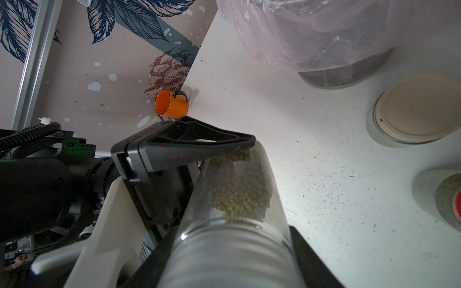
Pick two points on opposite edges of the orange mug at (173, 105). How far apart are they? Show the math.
True size ~ 11.7 cm
Edge pixels: (155, 100), (188, 109)
Apparent size = sqrt((188 - 155)**2 + (109 - 100)**2) = 34 px
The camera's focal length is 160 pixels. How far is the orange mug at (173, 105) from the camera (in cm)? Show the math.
Distance from the camera = focal length * true size / apparent size = 160 * 11.7 / 34 = 55.1 cm
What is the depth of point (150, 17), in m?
0.518
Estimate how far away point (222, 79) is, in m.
0.534
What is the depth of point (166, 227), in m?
0.135
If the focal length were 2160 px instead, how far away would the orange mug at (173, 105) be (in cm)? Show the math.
Distance from the camera = focal length * true size / apparent size = 2160 * 11.7 / 34 = 743.3 cm
